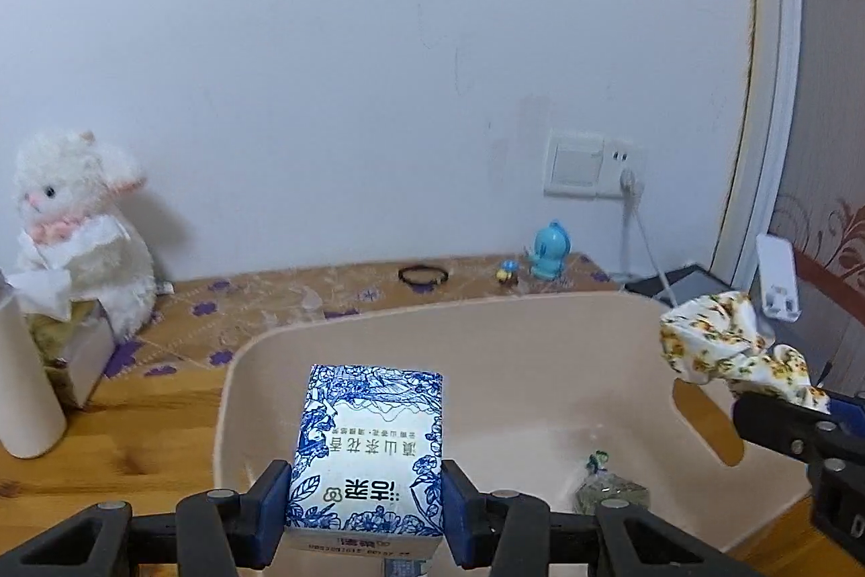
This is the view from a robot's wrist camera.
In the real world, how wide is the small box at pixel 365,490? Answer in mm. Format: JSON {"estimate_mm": 43}
